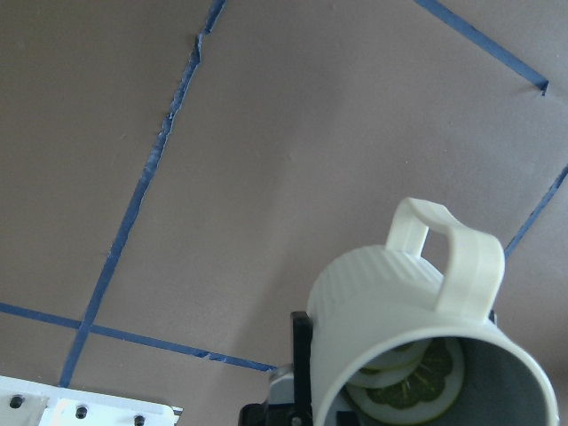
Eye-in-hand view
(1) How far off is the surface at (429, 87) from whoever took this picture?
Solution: Approx. 37.0 cm
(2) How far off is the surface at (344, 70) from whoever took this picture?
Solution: Approx. 34.8 cm
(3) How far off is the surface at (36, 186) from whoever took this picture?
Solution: Approx. 33.4 cm
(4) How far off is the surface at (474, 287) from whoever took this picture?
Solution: Approx. 15.4 cm
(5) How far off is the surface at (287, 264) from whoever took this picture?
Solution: Approx. 41.5 cm
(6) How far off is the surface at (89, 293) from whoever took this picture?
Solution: Approx. 38.2 cm
